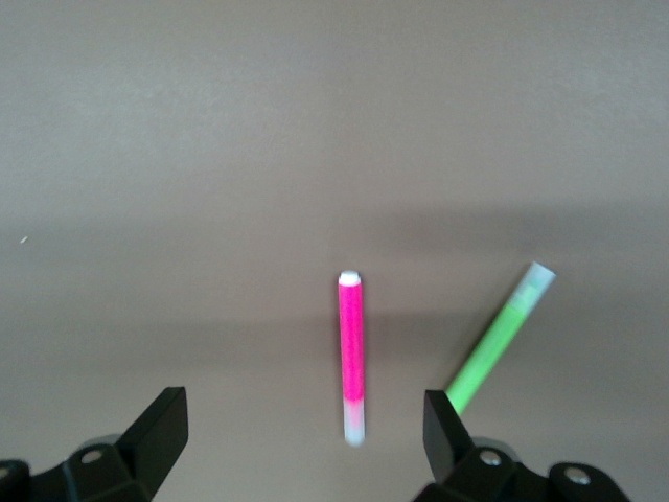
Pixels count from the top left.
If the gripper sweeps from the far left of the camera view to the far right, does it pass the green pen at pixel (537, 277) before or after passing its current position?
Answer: After.
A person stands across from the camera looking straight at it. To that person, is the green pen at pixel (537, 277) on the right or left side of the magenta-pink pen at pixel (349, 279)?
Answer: Left.
